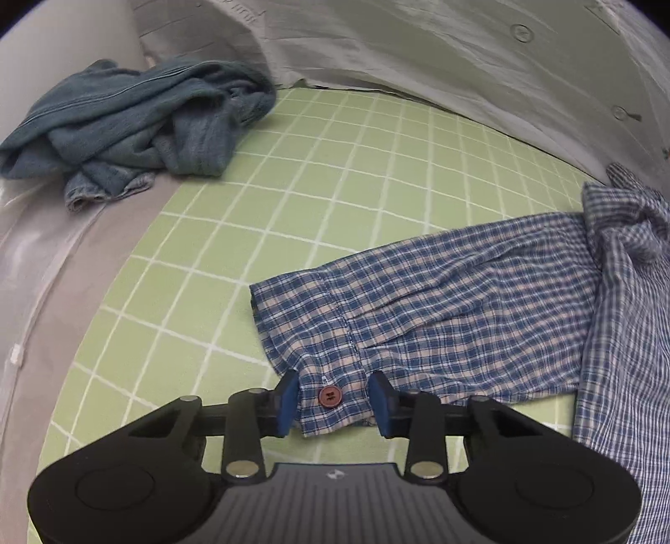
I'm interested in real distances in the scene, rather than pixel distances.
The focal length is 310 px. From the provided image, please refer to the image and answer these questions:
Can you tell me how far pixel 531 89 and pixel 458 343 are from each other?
0.351 metres

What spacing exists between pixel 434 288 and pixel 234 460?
0.161m

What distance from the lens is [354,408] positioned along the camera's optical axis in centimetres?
14.8

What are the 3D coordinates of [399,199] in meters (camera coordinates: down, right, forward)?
(-0.080, 0.049, 0.242)

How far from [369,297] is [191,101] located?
0.722ft

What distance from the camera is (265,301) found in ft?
0.560

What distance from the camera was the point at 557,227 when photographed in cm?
24.0

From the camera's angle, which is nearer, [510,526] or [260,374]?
[510,526]

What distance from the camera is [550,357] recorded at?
0.173 meters

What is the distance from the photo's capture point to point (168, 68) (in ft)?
0.660

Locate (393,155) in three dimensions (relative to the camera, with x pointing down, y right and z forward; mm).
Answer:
(-136, 51, 273)

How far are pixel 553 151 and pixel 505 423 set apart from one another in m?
0.427

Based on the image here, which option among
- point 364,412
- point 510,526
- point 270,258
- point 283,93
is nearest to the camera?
point 510,526

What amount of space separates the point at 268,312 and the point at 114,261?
0.449ft

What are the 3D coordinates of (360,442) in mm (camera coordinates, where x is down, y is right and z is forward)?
(76, 11, 152)

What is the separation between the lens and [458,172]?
0.275 meters

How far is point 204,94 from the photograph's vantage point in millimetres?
196

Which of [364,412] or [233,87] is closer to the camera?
[364,412]

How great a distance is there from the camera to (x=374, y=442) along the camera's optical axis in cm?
15.2

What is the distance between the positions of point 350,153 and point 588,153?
1.187 ft

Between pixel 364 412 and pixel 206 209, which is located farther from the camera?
pixel 206 209

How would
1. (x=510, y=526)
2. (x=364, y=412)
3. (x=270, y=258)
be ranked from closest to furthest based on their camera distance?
1. (x=510, y=526)
2. (x=364, y=412)
3. (x=270, y=258)

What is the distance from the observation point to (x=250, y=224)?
21.5cm
